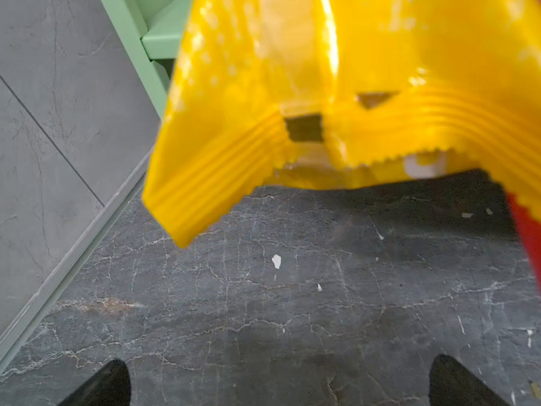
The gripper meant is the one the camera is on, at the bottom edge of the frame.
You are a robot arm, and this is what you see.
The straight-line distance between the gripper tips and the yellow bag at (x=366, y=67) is 9 centimetres.
